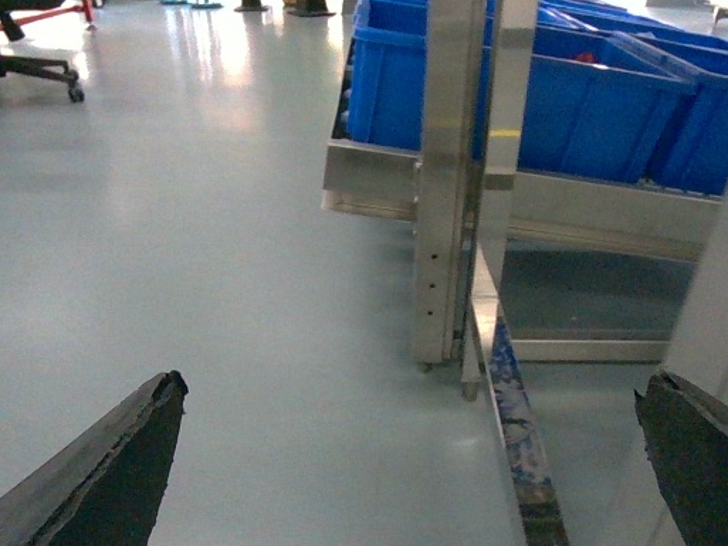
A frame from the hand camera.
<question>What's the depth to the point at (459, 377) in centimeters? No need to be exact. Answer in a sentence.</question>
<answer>I'd say 94 cm.</answer>
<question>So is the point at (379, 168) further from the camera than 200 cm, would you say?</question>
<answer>no</answer>
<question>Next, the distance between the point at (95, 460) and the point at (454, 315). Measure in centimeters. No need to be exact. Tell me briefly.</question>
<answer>83 cm or so.</answer>
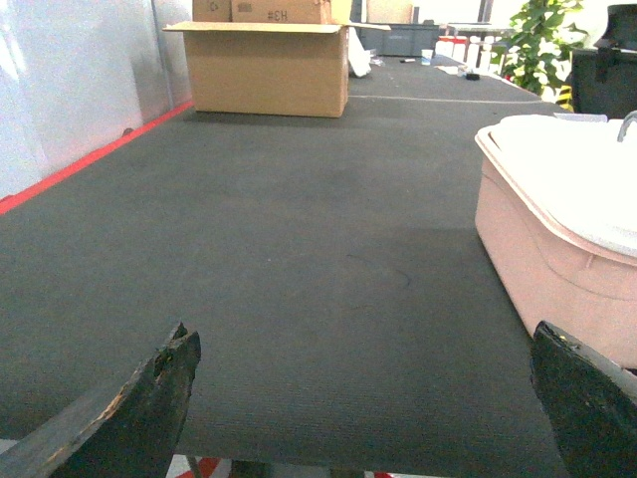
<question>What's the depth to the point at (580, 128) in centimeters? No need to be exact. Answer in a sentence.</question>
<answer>I'd say 47 cm.</answer>
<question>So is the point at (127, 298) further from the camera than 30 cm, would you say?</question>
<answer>yes</answer>
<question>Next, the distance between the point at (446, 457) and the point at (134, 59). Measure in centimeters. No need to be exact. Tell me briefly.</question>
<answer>117 cm or so.</answer>
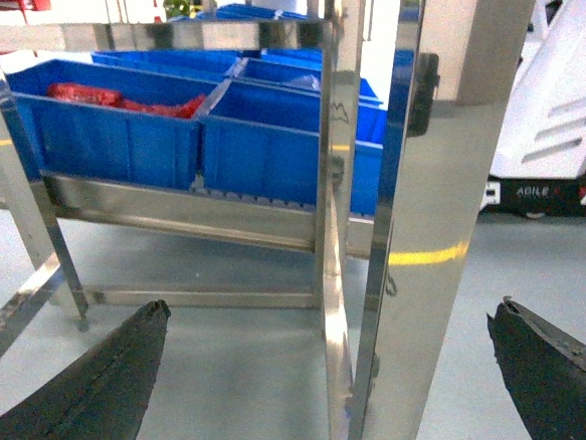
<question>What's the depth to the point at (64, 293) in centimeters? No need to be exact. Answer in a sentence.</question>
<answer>I'd say 85 cm.</answer>
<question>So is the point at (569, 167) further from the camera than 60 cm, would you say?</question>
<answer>yes</answer>
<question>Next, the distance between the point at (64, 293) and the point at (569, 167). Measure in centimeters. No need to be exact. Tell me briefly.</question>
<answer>148 cm or so.</answer>
